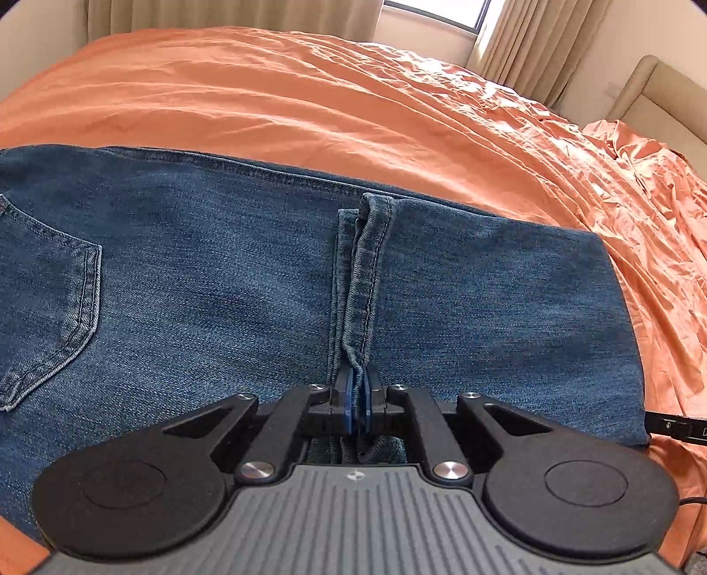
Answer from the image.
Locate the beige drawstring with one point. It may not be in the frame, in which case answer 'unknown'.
unknown

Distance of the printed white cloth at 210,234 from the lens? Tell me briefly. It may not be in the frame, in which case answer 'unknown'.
unknown

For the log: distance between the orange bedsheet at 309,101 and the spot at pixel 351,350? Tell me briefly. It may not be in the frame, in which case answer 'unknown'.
The distance is about 13.6 inches.

